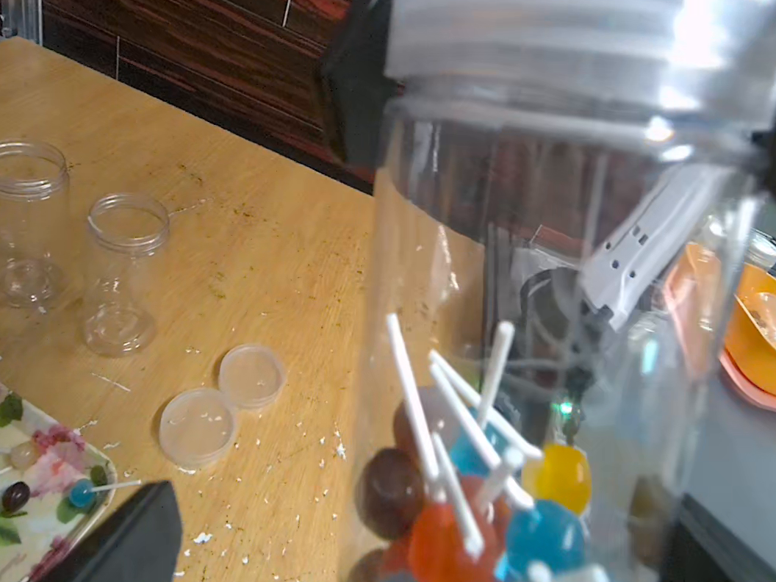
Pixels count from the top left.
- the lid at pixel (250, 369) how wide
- It's about 2.2 inches across.
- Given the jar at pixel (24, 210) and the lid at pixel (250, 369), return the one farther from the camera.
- It would be the lid.
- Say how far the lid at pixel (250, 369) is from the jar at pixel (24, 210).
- Around 8.0 inches, point to point.
